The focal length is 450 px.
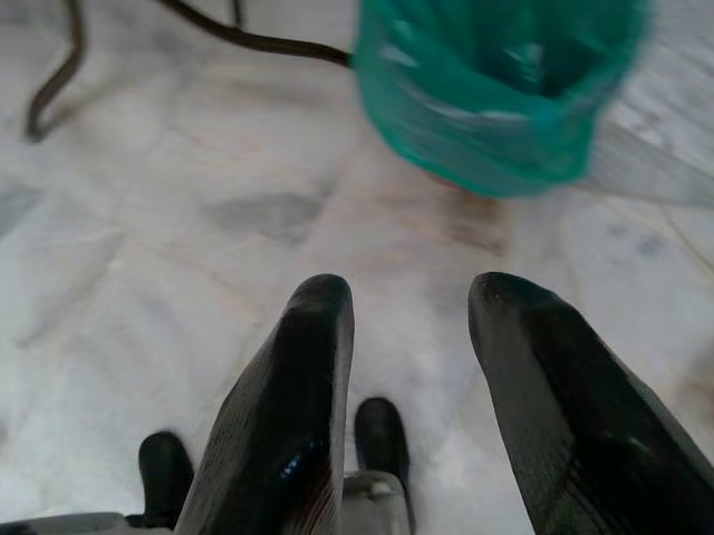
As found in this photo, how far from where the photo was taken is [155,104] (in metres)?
0.815

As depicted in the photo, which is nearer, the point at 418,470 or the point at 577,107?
the point at 577,107

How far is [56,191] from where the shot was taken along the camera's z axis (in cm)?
79.9

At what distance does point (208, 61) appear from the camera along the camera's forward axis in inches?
32.29

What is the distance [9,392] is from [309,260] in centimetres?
51.0

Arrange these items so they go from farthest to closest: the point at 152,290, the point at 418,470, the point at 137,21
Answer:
the point at 137,21
the point at 152,290
the point at 418,470

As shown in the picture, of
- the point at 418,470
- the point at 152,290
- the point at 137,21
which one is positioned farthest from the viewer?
the point at 137,21

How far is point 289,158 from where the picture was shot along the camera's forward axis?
0.756 metres

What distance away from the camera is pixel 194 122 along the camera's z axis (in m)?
0.800

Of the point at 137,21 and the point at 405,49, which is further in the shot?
the point at 137,21

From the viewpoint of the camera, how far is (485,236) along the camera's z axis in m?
0.678

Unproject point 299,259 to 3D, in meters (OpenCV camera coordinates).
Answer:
(-0.089, -0.005, 0.692)

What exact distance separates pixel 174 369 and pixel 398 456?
34.9 centimetres

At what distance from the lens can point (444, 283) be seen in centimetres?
66.3

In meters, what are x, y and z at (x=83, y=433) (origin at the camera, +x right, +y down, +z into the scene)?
(-0.408, 0.254, 0.662)

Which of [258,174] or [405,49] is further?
[258,174]

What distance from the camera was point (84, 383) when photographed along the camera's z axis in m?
0.679

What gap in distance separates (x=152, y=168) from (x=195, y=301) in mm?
270

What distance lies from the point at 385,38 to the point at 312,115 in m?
0.353

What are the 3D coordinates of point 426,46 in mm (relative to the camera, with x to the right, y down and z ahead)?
(70, -218, 451)

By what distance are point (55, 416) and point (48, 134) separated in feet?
1.667

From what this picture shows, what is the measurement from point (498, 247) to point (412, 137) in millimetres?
270

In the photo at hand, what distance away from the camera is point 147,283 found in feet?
2.327
